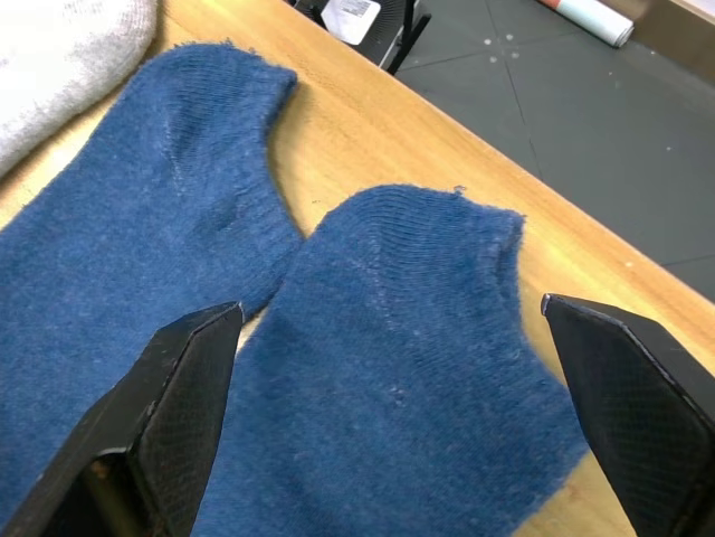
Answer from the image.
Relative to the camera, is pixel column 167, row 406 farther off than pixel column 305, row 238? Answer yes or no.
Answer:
no
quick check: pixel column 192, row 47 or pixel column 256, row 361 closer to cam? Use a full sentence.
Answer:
Between pixel column 192, row 47 and pixel column 256, row 361, the one more in the foreground is pixel column 256, row 361.
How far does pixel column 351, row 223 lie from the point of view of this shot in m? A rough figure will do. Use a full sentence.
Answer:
Pixel column 351, row 223 lies at roughly 0.13 meters from the camera.
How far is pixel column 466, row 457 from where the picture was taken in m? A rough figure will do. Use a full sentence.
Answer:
Looking through the camera, pixel column 466, row 457 is about 0.11 meters away.
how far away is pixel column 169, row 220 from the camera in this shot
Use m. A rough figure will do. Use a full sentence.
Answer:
From where the picture was taken, pixel column 169, row 220 is about 0.14 meters away.
